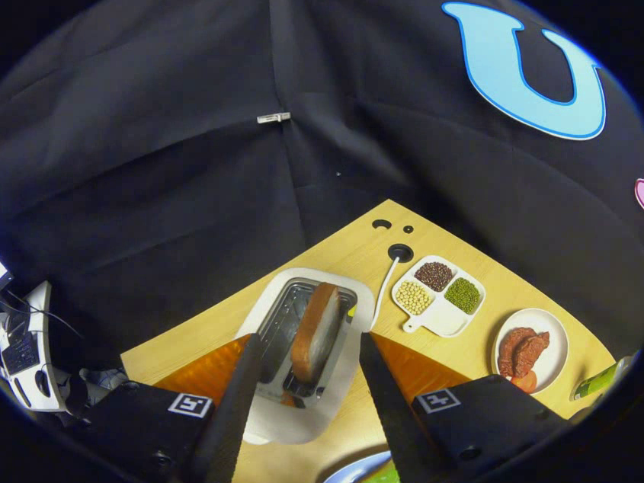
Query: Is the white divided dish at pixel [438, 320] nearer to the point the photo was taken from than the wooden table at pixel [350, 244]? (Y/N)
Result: Y
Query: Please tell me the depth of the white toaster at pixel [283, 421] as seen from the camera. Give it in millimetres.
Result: Somewhere near 164 millimetres.
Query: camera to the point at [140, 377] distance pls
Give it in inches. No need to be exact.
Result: The camera is 12 inches from the point at [140, 377].
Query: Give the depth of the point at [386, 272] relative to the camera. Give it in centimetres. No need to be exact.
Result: Roughly 49 centimetres from the viewpoint.
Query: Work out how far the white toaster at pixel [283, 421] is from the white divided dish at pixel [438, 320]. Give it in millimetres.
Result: The distance is about 321 millimetres.
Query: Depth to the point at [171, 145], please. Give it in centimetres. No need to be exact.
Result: About 56 centimetres.
